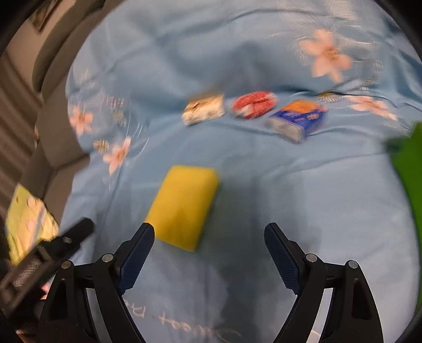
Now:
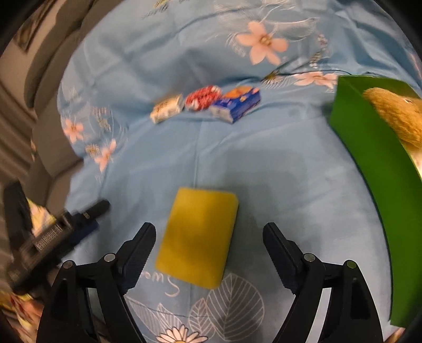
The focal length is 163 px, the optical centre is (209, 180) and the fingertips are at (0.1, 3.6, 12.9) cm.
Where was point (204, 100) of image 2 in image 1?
[258, 108]
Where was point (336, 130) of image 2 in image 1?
[399, 171]
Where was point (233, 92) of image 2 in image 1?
[295, 105]
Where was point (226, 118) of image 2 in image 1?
[292, 136]
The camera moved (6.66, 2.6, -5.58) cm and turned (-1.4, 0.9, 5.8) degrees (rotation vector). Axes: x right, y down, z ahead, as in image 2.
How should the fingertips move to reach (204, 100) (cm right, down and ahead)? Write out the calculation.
Same point in image 1: (258, 108)
Lens distortion: too large to triangulate
Depth by eye ~ 27.5 cm
Right of the camera ~ -1.1 cm
Down from the camera ~ -14.7 cm
From the fingertips = (right, down, depth) - fingertips = (-1.1, -14.7, 27.5) - (0.1, 3.6, 12.9) = (-1.2, -18.3, 14.6) cm
Between the fingers? no
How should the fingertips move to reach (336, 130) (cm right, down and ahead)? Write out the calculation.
Same point in image 1: (399, 171)
Lens distortion: too large to triangulate
Depth by eye ~ 14.8 cm
Right of the camera ~ 15.5 cm
Down from the camera ~ -6.1 cm
From the fingertips = (right, down, depth) - fingertips = (15.5, -6.1, 14.8) - (0.1, 3.6, 12.9) = (15.4, -9.7, 1.9) cm
Between the fingers? no
